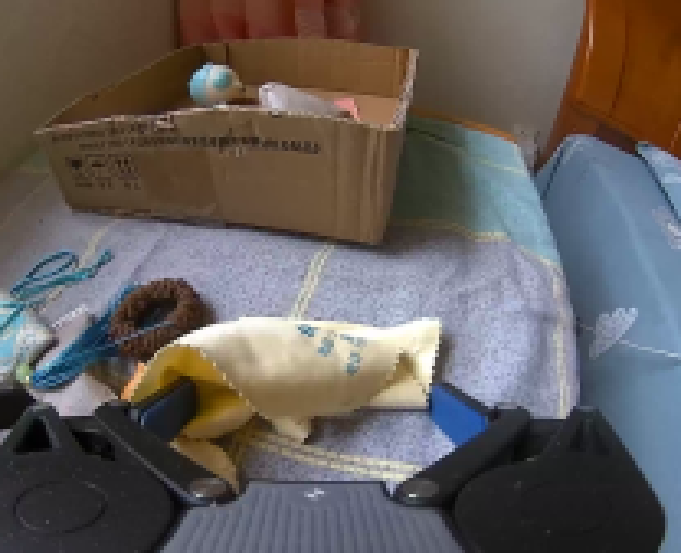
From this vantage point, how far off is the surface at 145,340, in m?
0.147 meters
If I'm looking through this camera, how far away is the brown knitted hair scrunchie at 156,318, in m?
0.165 meters
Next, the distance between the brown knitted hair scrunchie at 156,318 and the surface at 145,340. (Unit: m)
0.021 meters
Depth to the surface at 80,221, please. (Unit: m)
0.221 meters
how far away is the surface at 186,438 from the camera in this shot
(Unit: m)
0.110 meters
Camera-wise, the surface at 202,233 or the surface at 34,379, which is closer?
the surface at 34,379
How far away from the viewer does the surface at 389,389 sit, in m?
0.141 meters
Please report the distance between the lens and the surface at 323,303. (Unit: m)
0.183 meters
